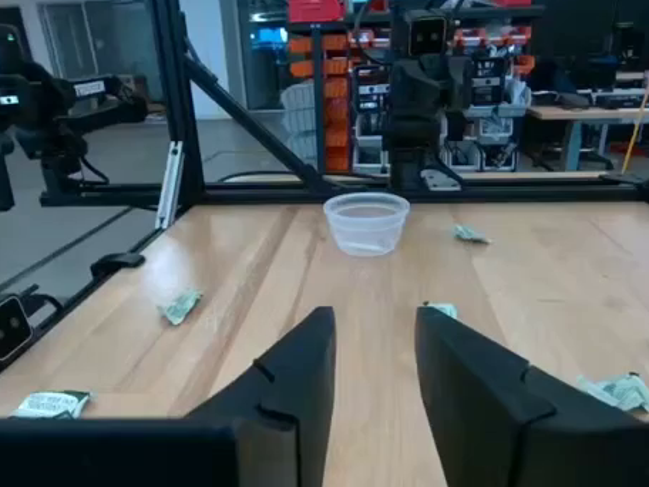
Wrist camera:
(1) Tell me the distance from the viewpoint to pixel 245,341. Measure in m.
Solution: 0.405 meters
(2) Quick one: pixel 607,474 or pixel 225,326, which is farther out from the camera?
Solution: pixel 225,326
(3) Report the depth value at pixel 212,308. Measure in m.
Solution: 0.460 meters
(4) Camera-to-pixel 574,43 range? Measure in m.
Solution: 2.812 meters
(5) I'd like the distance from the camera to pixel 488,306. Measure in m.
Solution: 0.443 meters
